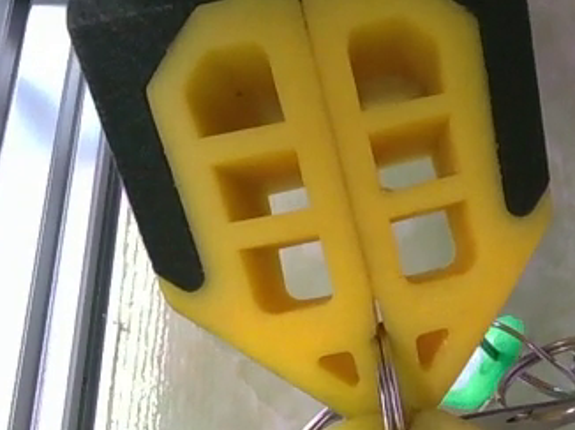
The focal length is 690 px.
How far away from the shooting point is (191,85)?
80 mm

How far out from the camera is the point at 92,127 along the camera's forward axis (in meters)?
0.297

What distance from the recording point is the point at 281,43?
7.7cm

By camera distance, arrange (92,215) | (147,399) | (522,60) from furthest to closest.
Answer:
(92,215) > (147,399) > (522,60)

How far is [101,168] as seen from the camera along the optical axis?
290 mm

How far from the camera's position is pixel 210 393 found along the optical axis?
0.829ft

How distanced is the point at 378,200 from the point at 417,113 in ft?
0.037

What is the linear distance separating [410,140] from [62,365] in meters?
0.212

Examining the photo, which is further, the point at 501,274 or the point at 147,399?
the point at 147,399

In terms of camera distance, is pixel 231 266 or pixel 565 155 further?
pixel 565 155

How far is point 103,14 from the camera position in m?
0.079

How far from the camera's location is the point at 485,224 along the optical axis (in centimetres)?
8.3

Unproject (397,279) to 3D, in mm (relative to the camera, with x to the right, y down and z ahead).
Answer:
(14, 8, 85)

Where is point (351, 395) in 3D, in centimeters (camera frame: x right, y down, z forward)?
(0.9, 2.4, 9.1)

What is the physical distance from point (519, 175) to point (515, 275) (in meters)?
0.013

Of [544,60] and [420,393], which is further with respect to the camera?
[544,60]

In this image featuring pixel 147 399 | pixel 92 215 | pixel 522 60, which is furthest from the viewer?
pixel 92 215

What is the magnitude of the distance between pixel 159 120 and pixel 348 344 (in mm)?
36

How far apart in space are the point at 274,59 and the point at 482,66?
0.024 metres

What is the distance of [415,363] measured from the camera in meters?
0.089

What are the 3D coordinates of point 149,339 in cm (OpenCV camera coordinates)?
(-4.9, 4.5, 26.2)

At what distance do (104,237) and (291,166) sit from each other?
0.207 m

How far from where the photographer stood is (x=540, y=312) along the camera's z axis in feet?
0.820
